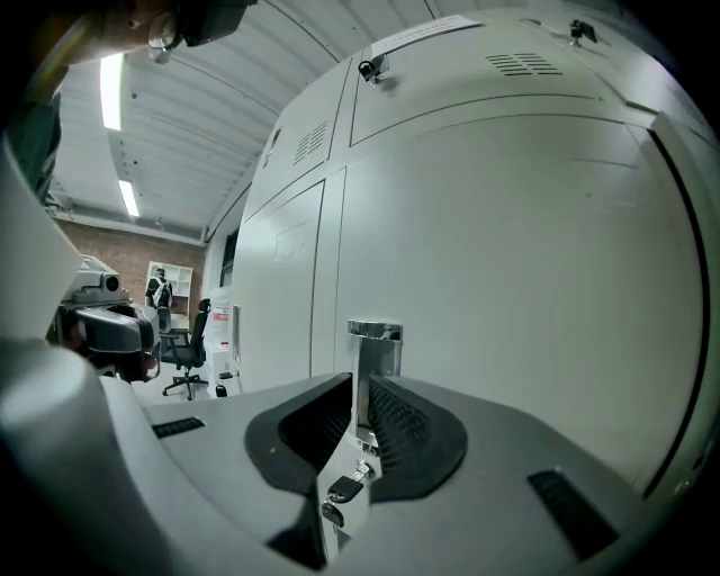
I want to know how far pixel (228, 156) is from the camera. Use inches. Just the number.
54.8
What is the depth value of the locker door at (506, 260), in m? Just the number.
0.069
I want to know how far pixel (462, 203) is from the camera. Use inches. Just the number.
3.3
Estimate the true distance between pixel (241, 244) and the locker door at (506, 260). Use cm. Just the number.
39.3
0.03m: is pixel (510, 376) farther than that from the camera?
yes
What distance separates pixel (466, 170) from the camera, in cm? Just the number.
8.2
